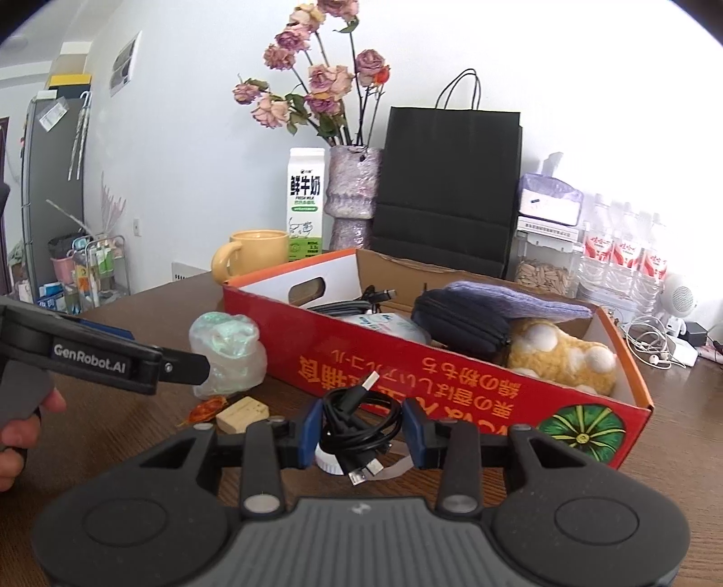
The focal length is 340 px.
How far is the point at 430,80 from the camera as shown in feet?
1.853

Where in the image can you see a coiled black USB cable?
(357, 425)

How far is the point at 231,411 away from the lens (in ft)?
0.687

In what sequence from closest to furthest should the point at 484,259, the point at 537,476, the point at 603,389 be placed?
the point at 537,476 < the point at 603,389 < the point at 484,259

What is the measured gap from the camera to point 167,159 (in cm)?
107.4

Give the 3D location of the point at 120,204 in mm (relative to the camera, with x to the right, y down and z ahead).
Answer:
(-1312, -662, 1387)

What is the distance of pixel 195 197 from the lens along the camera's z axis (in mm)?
1038

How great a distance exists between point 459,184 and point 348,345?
0.434 metres

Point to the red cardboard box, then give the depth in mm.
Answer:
[451, 375], 189 mm

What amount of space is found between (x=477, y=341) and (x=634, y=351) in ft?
1.218

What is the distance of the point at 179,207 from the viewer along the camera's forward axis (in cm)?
110.3

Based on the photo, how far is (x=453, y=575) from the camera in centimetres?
3.8

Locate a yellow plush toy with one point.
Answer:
[565,356]

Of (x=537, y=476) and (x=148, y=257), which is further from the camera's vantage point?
(x=148, y=257)

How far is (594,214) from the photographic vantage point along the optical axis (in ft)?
1.571

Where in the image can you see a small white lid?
(328, 461)

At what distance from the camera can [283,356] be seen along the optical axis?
0.836 feet

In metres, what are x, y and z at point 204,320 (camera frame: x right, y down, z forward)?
(-0.117, -0.004, 0.230)

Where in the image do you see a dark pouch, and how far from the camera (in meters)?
(460, 323), 0.216 meters

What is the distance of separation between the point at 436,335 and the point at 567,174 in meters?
0.411

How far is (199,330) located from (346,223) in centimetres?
49.3

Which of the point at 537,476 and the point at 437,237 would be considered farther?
the point at 437,237
